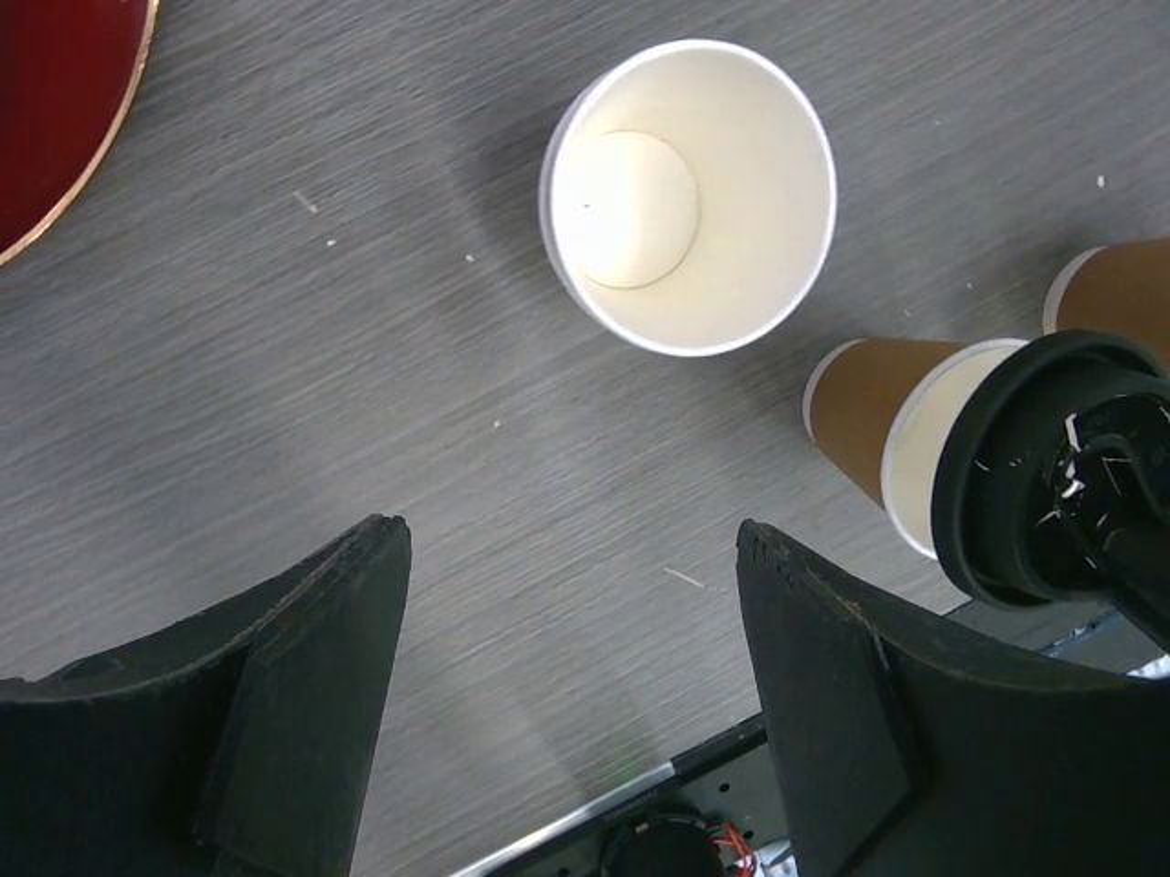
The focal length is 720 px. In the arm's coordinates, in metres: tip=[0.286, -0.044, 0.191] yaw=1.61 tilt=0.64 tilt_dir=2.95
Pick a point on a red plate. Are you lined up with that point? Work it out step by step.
Red plate: at (70, 53)
Where the gripper would land if lowered vertically: (507, 381)
Error right in the image ≈ -0.150 m
Error up in the image ≈ 0.124 m
Image right, in the arm's axes = (cos(yaw), sin(yaw)) = (cos(1.61), sin(1.61)) = (-0.039, 0.999)
Image up, in the arm's axes = (-sin(yaw), cos(yaw)) = (-0.999, -0.039)
Move = error right × image right + error up × image up = -0.150 × (-0.039, 0.999) + 0.124 × (-0.999, -0.039) = (-0.118, -0.155) m
New position = tip + move = (0.286, -0.044) + (-0.118, -0.155) = (0.168, -0.199) m
Length of the move = √((-0.118)² + (-0.155)²) = 0.195 m
Lined up (within 0.02 m)? 0.195 ≥ 0.02, so no
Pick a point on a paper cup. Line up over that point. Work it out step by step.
Paper cup: at (1110, 291)
Where the gripper would land if lowered vertically: (507, 381)
Error right in the image ≈ 0.268 m
Error up in the image ≈ 0.040 m
Image right, in the arm's axes = (cos(yaw), sin(yaw)) = (cos(1.61), sin(1.61)) = (-0.039, 0.999)
Image up, in the arm's axes = (-sin(yaw), cos(yaw)) = (-0.999, -0.039)
Move = error right × image right + error up × image up = 0.268 × (-0.039, 0.999) + 0.040 × (-0.999, -0.039) = (-0.050, 0.266) m
New position = tip + move = (0.286, -0.044) + (-0.050, 0.266) = (0.236, 0.222) m
Length of the move = √((-0.050)² + 0.266²) = 0.271 m
Lined up to begin with (within 0.02 m)? 0.271 ≥ 0.02, so no
